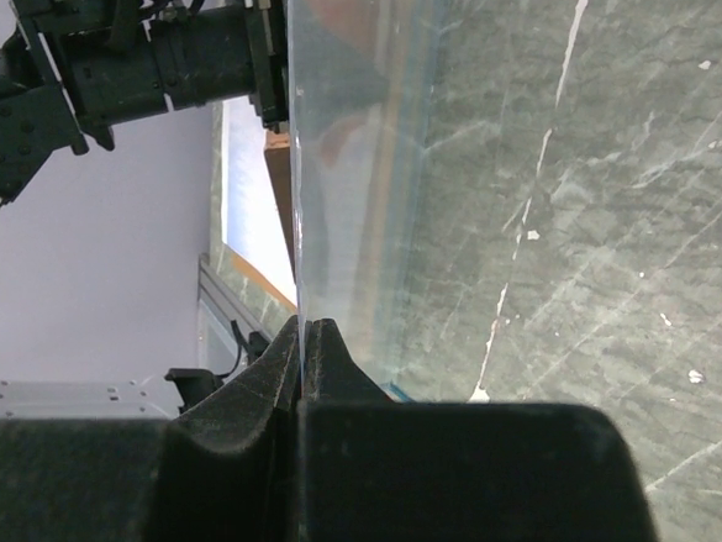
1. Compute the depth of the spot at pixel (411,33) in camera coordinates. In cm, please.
It's 36.2 centimetres away.
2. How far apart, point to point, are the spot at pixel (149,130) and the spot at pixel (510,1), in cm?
Straight line: 51.1 centimetres.
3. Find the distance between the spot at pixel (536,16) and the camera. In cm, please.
30.6 centimetres from the camera.
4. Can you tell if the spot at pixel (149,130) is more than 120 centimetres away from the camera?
No.
